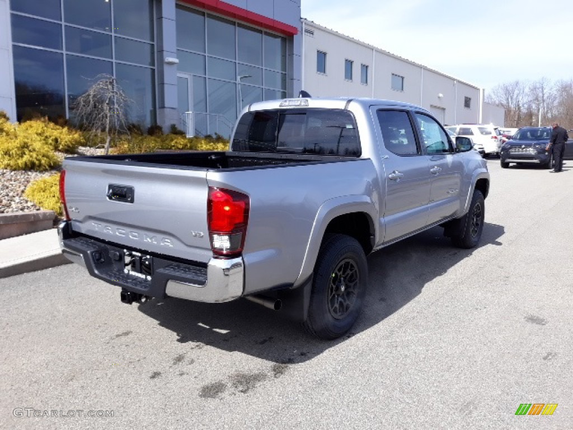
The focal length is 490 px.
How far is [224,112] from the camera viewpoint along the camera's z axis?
20047mm

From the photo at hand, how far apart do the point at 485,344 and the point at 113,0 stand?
52.1ft

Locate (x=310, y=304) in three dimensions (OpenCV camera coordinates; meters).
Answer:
(0.18, 0.67, 3.63)

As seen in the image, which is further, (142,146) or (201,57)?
(201,57)

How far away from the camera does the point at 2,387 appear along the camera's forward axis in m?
3.19

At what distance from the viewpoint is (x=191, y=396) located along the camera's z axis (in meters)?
3.09

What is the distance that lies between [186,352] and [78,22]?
45.9 ft

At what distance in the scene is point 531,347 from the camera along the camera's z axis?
147 inches

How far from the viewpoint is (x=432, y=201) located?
18.0ft

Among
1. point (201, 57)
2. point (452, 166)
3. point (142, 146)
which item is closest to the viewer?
point (452, 166)

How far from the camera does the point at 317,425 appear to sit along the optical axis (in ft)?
9.12

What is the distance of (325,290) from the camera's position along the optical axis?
12.1ft

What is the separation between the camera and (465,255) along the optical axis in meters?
6.53

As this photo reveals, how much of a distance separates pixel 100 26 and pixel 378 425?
51.8ft

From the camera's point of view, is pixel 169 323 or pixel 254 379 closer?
pixel 254 379

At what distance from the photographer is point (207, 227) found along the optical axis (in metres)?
2.98

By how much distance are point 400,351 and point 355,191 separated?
129 cm

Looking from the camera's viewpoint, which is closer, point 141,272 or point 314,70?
point 141,272

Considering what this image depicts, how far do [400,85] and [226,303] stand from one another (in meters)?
31.5

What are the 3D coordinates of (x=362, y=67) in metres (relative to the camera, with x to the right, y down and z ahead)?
(4.47, -8.70, 28.92)

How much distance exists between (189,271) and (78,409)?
1.04 m

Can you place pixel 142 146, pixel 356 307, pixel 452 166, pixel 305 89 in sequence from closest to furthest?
pixel 356 307
pixel 452 166
pixel 142 146
pixel 305 89

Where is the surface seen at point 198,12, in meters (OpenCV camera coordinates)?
(-3.31, -7.61, 18.39)
